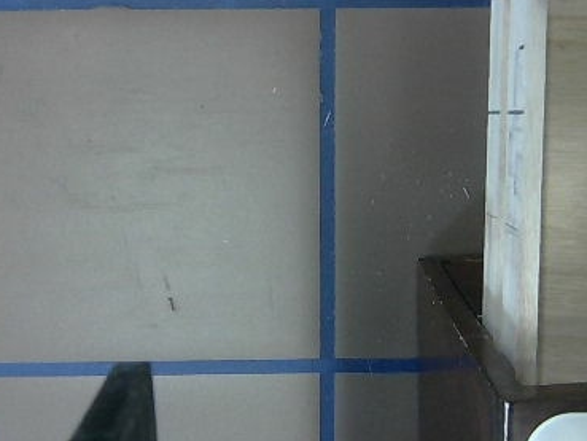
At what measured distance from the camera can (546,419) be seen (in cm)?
27.6

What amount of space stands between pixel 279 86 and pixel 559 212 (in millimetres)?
193

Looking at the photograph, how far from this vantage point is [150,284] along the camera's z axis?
48.5 cm

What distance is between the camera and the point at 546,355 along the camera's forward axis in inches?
13.82

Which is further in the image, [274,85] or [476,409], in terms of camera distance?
[274,85]

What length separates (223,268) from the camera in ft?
1.580

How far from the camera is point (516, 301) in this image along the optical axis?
1.060 ft

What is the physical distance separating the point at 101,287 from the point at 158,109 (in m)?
0.121

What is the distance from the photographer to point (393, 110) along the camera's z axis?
45.9cm

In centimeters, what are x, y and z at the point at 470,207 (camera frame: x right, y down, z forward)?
(11.2, -0.8, 46.9)

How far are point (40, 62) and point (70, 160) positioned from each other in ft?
0.204

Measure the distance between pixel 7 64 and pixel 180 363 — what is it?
0.716ft

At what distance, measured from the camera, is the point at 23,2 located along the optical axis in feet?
1.487

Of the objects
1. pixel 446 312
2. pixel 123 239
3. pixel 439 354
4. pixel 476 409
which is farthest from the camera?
pixel 123 239

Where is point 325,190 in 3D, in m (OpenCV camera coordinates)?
(0.020, -0.019, 0.470)

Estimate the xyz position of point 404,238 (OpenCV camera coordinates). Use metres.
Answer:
(0.071, 0.011, 0.474)

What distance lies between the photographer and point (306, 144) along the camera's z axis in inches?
18.30

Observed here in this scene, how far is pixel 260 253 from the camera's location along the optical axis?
0.479 metres

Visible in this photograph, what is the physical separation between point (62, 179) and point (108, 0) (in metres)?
0.114

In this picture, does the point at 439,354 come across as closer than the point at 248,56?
Yes

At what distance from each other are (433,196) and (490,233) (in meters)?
0.117

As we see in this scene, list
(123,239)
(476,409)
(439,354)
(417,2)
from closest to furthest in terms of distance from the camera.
(476,409)
(439,354)
(417,2)
(123,239)
